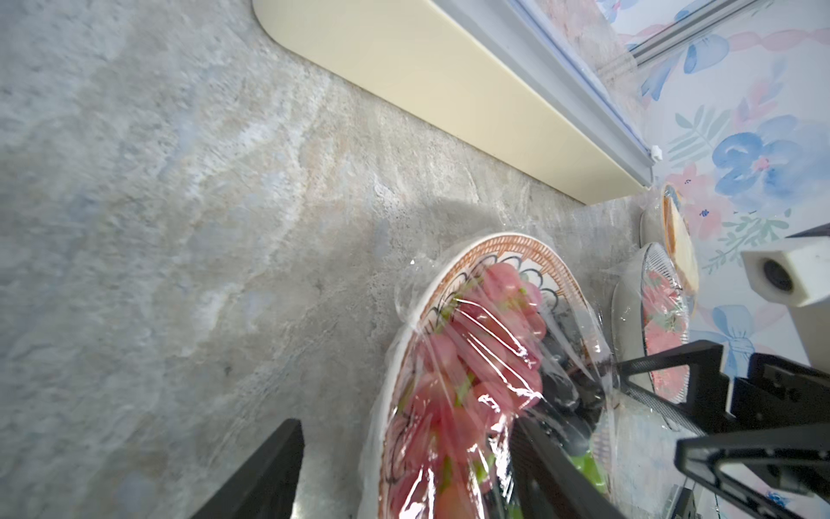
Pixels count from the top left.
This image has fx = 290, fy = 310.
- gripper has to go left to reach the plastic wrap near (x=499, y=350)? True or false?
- false
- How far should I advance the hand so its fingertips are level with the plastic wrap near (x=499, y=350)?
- 40 millimeters
